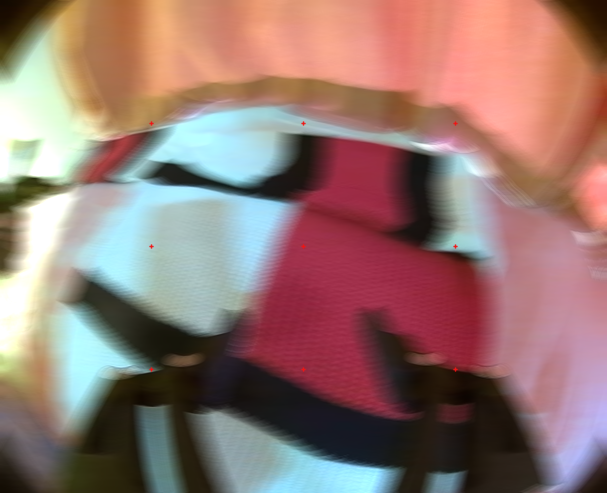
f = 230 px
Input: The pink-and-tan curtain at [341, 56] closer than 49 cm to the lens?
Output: Yep.
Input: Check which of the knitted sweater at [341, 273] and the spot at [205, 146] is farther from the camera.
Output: The spot at [205, 146].
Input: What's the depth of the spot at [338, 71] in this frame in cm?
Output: About 26.9 cm.
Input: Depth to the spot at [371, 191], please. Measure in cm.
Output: About 23.0 cm.
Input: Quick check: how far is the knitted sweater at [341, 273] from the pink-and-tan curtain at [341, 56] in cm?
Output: About 30.5 cm.
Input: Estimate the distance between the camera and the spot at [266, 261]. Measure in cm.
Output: About 19.4 cm.
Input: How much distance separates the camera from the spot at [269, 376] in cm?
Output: About 14.5 cm.
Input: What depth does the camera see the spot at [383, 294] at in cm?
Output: About 17.7 cm.
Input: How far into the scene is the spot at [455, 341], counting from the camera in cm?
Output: About 15.1 cm.
